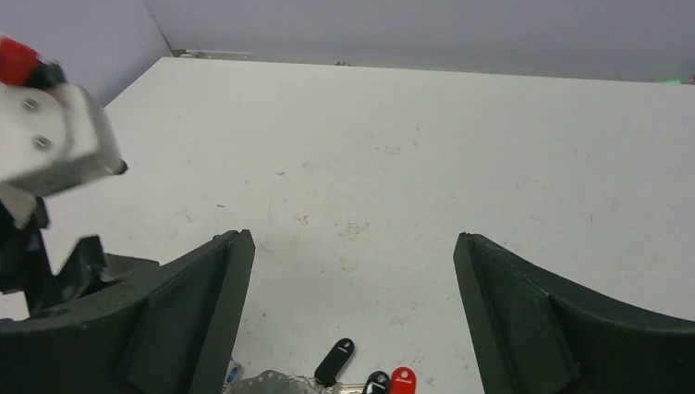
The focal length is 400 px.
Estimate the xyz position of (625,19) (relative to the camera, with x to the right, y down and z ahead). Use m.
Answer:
(0.402, -0.256, 0.556)

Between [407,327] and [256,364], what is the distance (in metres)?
0.150

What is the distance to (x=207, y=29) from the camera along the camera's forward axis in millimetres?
853

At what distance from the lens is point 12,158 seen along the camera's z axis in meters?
0.173

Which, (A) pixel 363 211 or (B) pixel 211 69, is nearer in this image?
(A) pixel 363 211

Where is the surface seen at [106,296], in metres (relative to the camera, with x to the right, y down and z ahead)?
(-0.052, 0.021, 0.087)

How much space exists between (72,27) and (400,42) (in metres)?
0.592

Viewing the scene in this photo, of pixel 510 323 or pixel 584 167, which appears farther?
pixel 584 167

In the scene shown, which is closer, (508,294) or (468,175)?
(508,294)

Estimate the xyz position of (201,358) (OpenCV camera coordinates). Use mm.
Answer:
(-38, 42, 107)

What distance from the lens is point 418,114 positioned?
0.609 metres

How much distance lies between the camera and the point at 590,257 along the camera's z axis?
40.2 cm

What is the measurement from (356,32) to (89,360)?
74.8 cm

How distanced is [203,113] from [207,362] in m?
0.670

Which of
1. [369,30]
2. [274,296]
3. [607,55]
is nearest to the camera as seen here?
[274,296]

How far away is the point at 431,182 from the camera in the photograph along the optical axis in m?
0.510

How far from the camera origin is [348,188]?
1.734 feet

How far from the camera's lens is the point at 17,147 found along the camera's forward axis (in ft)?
0.570

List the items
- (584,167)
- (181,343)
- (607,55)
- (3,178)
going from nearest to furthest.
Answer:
1. (181,343)
2. (3,178)
3. (584,167)
4. (607,55)

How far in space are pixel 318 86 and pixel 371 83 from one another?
96mm

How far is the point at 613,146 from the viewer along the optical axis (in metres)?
0.496

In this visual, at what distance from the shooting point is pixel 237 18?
80.3 centimetres

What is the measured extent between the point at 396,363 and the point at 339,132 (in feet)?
1.160
